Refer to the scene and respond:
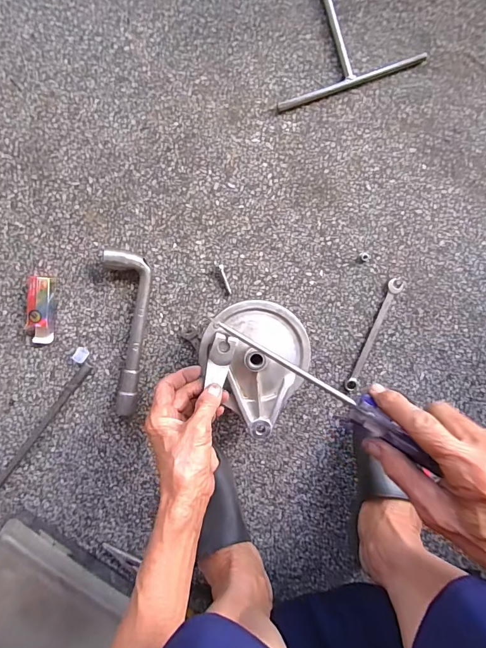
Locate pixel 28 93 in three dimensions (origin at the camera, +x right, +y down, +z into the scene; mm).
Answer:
(-268, -288, 428)

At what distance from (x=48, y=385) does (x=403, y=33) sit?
64.0cm

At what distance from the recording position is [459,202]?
1.550 feet

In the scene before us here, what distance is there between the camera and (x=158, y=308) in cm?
47.6

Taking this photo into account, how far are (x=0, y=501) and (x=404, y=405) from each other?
55.0 cm

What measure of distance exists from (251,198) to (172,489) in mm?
341

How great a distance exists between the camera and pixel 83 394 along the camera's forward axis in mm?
491

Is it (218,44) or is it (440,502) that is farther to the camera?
(218,44)

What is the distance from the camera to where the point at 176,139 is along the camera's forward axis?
0.444 metres

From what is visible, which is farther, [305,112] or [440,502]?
[305,112]

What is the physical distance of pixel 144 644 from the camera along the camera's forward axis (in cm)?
31.0

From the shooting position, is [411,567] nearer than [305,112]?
Yes

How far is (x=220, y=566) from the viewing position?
435 mm

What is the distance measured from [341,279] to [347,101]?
0.727 ft

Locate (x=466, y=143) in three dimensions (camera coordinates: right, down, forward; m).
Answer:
(0.282, -0.230, 0.462)

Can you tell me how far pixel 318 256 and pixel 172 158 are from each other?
0.737 feet

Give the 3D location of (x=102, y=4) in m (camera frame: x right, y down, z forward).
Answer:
(-0.172, -0.392, 0.418)

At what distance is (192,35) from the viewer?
0.428 meters

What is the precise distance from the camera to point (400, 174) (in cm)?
46.3

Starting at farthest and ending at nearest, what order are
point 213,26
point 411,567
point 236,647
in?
point 213,26 → point 411,567 → point 236,647

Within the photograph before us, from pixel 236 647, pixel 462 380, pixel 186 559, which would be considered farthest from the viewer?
pixel 462 380

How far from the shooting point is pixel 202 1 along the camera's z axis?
424mm

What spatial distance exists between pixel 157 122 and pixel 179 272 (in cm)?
19.0
